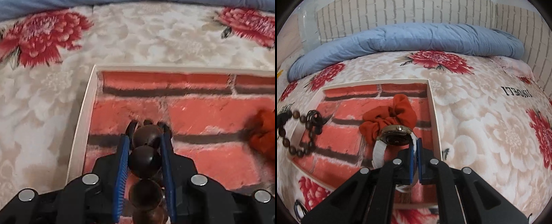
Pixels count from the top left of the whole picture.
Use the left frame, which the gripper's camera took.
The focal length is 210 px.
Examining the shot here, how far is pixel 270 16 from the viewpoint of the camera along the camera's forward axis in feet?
1.698

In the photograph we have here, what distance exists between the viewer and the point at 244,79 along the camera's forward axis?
30.0cm

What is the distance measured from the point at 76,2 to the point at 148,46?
11.42 inches

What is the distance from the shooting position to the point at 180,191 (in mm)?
75

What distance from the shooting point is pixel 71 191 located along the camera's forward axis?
7.1cm

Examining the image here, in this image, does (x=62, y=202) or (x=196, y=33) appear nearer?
(x=62, y=202)

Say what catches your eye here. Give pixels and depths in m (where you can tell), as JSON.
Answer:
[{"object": "dark wooden bead bracelet", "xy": [144, 161]}, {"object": "brick-patterned tray", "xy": [83, 130], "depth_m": 0.231}]

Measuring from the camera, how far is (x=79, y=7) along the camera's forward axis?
0.523 m

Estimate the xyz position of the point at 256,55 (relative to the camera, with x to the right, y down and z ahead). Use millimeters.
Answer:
(237, -107, 356)

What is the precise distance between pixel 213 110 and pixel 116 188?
8.95 inches

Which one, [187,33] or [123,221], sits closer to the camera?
[123,221]

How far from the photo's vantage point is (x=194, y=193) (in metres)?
0.073

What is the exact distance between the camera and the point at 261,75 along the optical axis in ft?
0.960

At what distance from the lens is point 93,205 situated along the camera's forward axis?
0.233 ft

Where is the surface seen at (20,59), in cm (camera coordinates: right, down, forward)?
(-23.3, -9.7, 35.9)

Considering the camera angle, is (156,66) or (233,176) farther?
(156,66)

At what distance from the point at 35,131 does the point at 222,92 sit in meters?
0.269

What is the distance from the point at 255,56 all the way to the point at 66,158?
0.374 m
